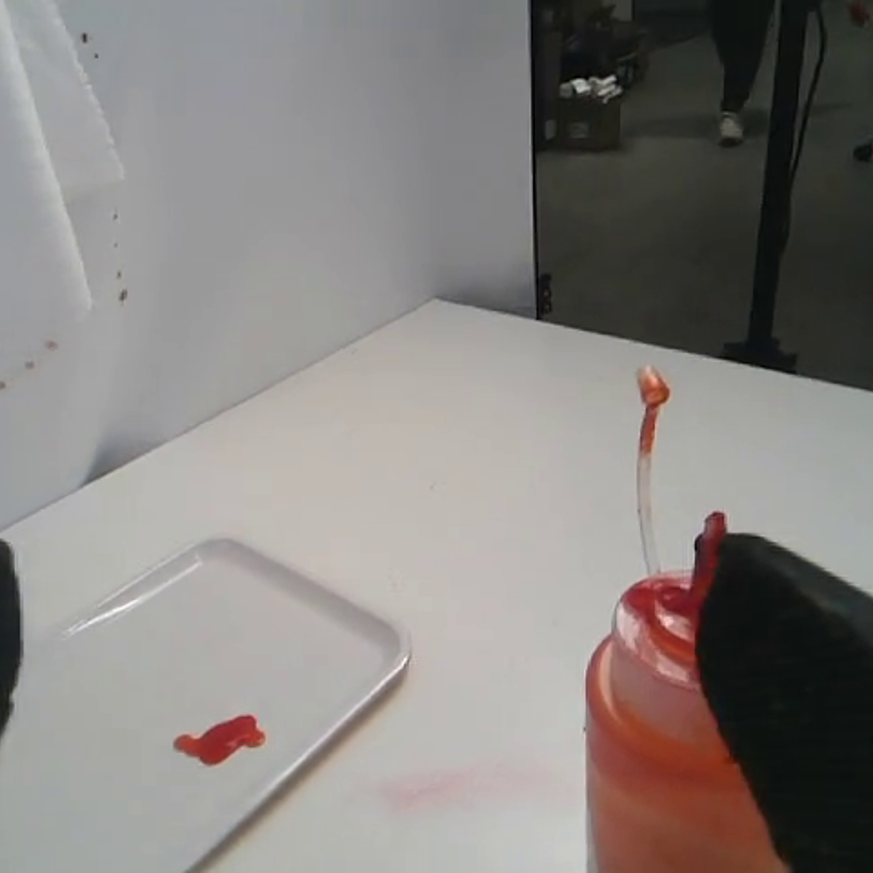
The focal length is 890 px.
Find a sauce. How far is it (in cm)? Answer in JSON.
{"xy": [219, 739], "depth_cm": 46.4}
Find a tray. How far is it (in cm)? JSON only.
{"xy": [326, 628], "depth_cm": 52.5}
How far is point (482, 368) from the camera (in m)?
0.80
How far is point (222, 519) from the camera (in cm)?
64.0
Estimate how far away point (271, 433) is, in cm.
74.0
